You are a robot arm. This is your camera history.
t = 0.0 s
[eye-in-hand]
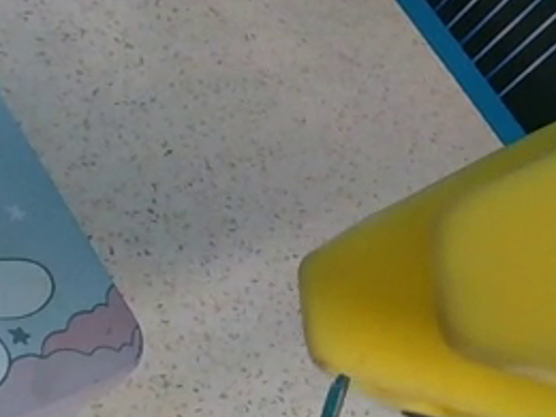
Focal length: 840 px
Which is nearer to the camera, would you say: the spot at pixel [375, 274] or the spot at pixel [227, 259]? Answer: The spot at pixel [375, 274]
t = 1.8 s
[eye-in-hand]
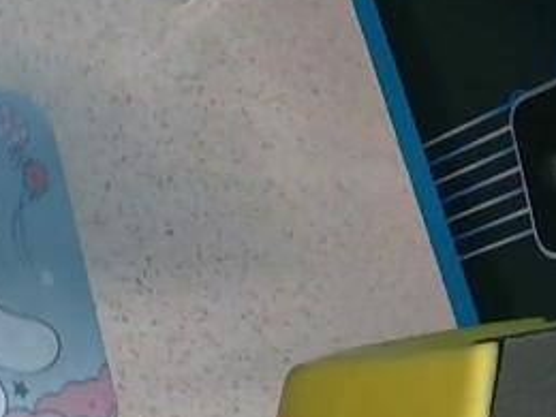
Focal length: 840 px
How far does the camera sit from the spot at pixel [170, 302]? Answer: Roughly 43.2 cm
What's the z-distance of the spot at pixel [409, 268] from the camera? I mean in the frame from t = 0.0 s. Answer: Roughly 11.2 cm
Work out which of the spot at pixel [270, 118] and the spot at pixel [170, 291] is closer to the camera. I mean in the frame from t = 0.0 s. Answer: The spot at pixel [170, 291]
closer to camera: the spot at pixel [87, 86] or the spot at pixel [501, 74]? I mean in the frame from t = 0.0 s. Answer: The spot at pixel [87, 86]
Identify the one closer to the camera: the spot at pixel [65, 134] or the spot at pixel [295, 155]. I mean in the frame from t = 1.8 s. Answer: The spot at pixel [65, 134]
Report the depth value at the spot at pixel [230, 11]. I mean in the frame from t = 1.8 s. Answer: Roughly 59.4 cm
